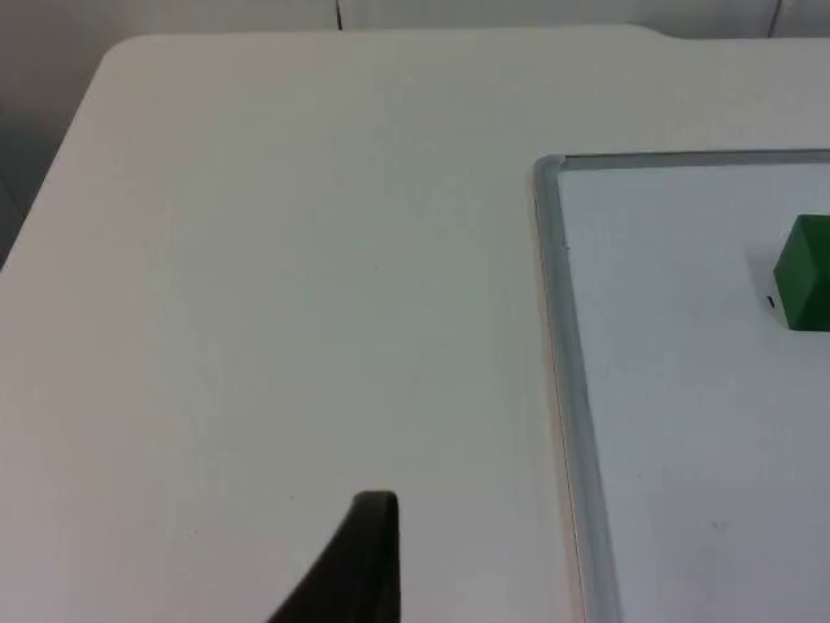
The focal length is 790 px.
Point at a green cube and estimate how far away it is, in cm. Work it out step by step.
Location: (802, 269)
Endpoints: (802, 216), (802, 330)
Size in pixels = 330 − 216 = 114 px
Actual size ≈ 6.7 cm
Depth = focal length × actual size ÷ size in pixels = 790 × 6.7 ÷ 114 = 46.4 cm
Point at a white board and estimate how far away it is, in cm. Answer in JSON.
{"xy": [707, 405], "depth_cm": 44.8}
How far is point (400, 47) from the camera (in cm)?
71.3
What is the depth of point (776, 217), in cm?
54.7
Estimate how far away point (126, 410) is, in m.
0.460
